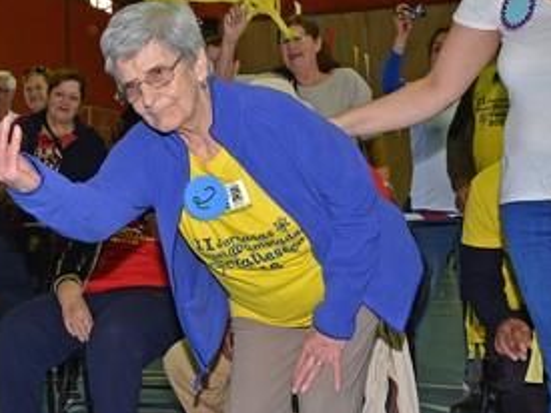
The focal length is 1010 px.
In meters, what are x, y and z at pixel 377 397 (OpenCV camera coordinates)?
(0.31, 0.59, 3.15)

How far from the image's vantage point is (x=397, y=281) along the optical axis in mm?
2409

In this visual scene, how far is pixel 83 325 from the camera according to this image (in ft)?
11.9

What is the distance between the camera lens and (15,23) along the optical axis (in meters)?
19.1

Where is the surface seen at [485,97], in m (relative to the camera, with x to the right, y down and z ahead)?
(0.90, -0.47, 4.57)

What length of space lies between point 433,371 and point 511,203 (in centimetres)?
394

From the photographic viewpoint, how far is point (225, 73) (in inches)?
160

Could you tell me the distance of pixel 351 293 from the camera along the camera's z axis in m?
2.29

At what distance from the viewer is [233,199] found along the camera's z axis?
229cm

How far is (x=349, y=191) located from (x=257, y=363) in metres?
0.54

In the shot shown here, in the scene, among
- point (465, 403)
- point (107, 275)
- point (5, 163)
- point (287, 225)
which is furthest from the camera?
point (465, 403)

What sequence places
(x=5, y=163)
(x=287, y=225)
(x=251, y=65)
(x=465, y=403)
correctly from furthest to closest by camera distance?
(x=251, y=65), (x=465, y=403), (x=287, y=225), (x=5, y=163)

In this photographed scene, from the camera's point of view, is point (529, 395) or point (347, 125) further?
point (529, 395)

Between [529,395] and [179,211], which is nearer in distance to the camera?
[179,211]

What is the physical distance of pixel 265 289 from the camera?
96.3 inches

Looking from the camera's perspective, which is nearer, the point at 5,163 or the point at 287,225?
the point at 5,163

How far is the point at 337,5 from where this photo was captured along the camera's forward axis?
762 inches

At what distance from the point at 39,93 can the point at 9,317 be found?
2400mm

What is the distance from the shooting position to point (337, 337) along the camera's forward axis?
2.31 m

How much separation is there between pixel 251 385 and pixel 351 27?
1573 centimetres

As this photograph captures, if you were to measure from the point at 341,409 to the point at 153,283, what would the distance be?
5.02ft

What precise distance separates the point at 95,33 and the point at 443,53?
736 inches

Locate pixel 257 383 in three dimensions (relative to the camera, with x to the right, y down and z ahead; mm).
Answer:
(-45, 443, 2513)
